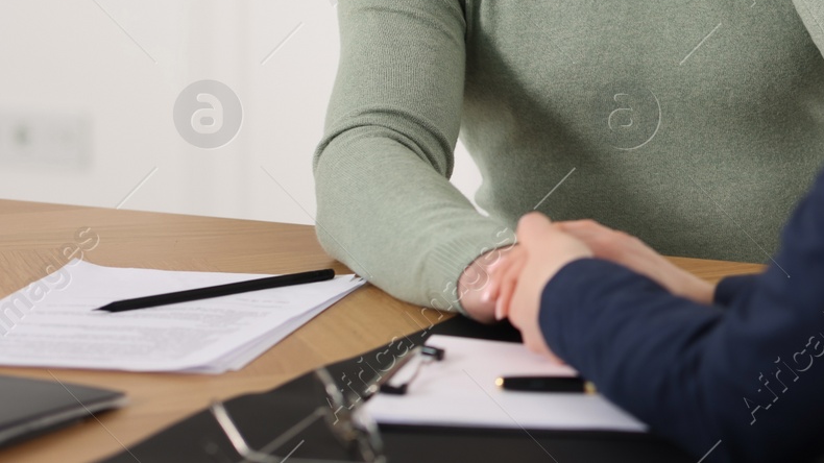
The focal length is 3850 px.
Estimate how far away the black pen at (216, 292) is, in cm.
321.2
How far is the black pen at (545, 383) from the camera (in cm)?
303.6
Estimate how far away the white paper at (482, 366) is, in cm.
301.4
